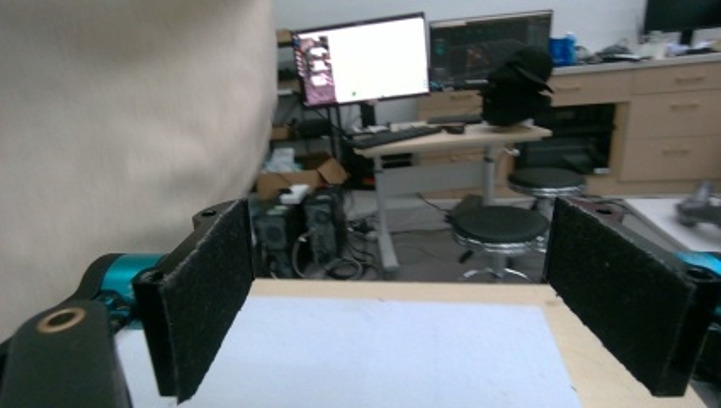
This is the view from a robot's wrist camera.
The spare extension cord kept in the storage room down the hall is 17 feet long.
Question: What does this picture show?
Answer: It shows a cluttered lab or office room with a desk, screens, stools and cabinets, seen past two black gripper fingers over a table.

Question: what depth is the spot @ 519,89 at
[m] Answer in JSON.
Answer: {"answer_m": 1.45}

Question: Length of the straight line joining the spot @ 519,89 and the point at 590,337 (m)? Answer in JSON.
Answer: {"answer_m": 1.25}

Question: I want to know how far the point at 308,204 is from the camera. [m] Answer in JSON.
Answer: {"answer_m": 1.80}

Question: Tell me the distance between the camera and the point at 487,67. [m] Answer in JSON.
Answer: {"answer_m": 1.70}

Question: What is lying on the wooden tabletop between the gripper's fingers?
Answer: A large white sheet is lying on the wooden tabletop.

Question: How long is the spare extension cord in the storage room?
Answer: The spare extension cord is 17 feet long.

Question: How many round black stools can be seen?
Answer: Two stools.

